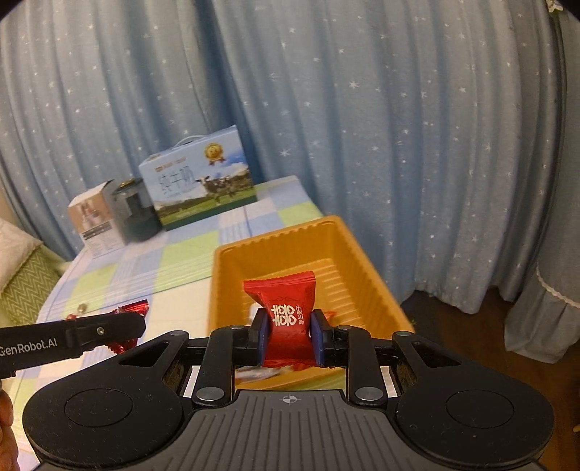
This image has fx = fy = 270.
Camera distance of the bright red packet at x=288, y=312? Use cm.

13.8 centimeters

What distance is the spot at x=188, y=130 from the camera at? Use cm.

73.5 centimeters

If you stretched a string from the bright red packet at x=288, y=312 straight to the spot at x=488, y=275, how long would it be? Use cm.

114.4 centimeters

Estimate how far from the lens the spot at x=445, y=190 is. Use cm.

89.1 centimeters

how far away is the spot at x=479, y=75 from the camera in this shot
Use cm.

56.9 centimeters

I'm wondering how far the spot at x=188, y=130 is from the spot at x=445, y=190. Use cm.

92.2 centimeters

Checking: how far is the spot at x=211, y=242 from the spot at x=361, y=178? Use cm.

54.0 centimeters

